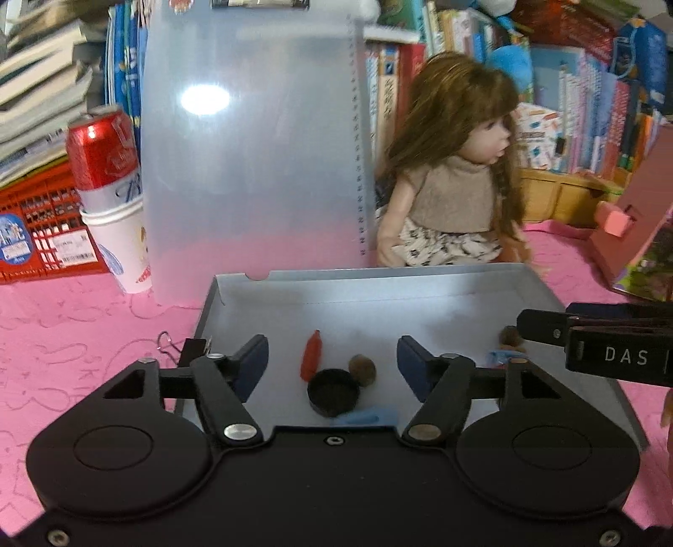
The physical width of the brown nut comes out to 1.7 cm.
From the translucent clipboard at x=253, y=168 to the brown nut at x=363, y=369 it is 19.9 cm.
From the lens, the brown nut is about 20.2 cm away.
When the translucent clipboard and the red can are compared by camera distance, the farther is the translucent clipboard.
Between the grey tray and the black cap, the one that lies farther from the camera is the grey tray.
